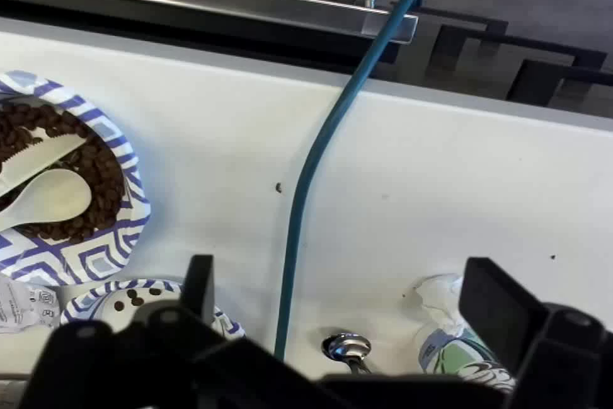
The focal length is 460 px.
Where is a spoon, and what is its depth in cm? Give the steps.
Pixel: (344, 347)
Edge pixels: (324, 354), (368, 353)
Span in pixels = sqrt((368 - 324)**2 + (354 - 353)**2) = 44 px
Actual span ~ 3.9 cm
Distance from the camera = focal length * actual span / span in pixels = 460 * 3.9 / 44 = 40.8 cm
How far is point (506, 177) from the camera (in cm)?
31.8
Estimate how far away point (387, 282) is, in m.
0.366
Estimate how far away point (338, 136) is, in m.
0.306
